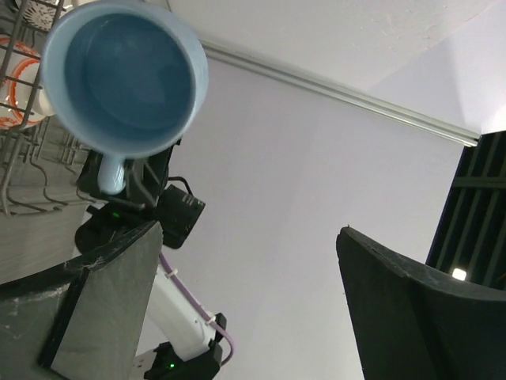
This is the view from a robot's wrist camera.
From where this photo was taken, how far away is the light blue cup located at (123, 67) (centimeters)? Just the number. 20.8
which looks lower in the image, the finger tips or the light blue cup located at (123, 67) the finger tips
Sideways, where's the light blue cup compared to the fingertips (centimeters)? left by 8.6
